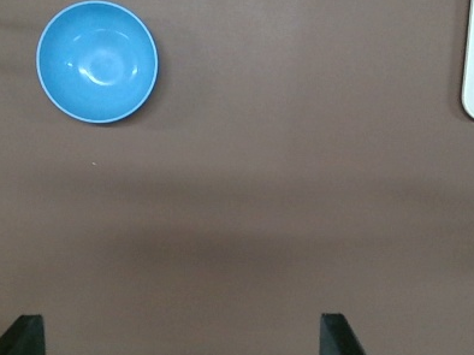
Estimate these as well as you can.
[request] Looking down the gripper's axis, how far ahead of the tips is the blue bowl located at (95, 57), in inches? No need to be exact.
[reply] 16in
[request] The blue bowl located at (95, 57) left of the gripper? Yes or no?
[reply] Yes
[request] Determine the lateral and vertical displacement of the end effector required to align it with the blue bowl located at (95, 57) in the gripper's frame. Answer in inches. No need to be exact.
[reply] 5in to the left; 5in up
